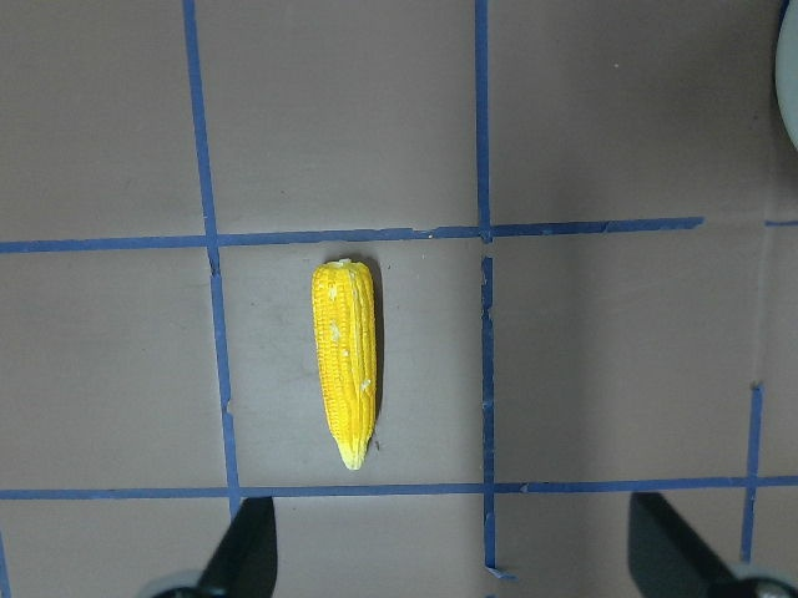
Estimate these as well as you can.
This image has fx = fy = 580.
the corn at x=346, y=361 physical width (centimeters):
5.0
length of the corn at x=346, y=361 (centimeters):
18.5
the corn at x=346, y=361 distance to camera (centimeters):
47.3
